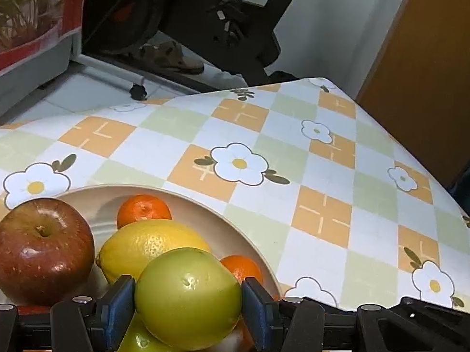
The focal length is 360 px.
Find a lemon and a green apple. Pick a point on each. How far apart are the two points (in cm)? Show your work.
Lemon: pixel (136, 244), depth ≈ 18.6 cm
Green apple: pixel (186, 296), depth ≈ 13.9 cm
Difference in the image plane ≈ 3.0 cm
Depth difference = 18.6 - 13.9 = 4.7 cm
Distance = √(difference in the image plane² + depth difference²) = √(3.0² + 4.7²) = 5.6 cm
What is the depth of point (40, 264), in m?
0.171
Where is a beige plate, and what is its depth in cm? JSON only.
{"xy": [98, 203], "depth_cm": 24.4}
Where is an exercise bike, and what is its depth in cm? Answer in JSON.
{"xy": [130, 2], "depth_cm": 104.1}
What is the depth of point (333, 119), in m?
0.408
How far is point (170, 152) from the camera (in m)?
0.321
